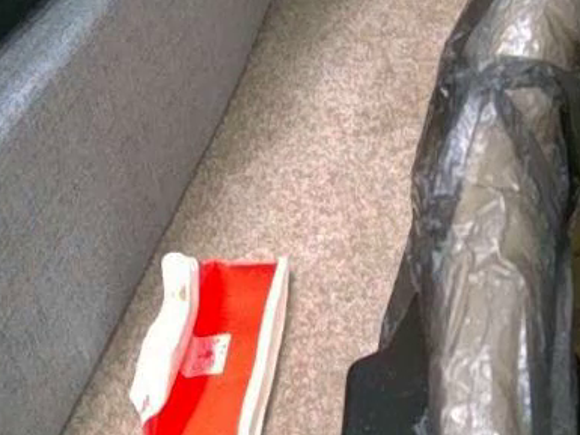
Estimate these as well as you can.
Which sits closer to the camera, the surface at (106, 375) or the surface at (231, 113), in this frame?
=> The surface at (106, 375), it seems.
Which one is farther, camera-wise: the surface at (270, 315) or the surface at (258, 41)?
=> The surface at (258, 41) is more distant.
What's the depth to the surface at (38, 390)? A rough figure will do.
=> The surface at (38, 390) sits about 56 cm away.
What depth does the camera see the surface at (368, 152) at? A rough figure will do.
=> Roughly 67 cm.
In this picture, how far from the camera is the surface at (169, 247)? A rough figure will do.
=> Depth: 66 cm.
How distant is the surface at (368, 152) from the surface at (258, 41)? A rough figure will do.
=> I get 18 cm.
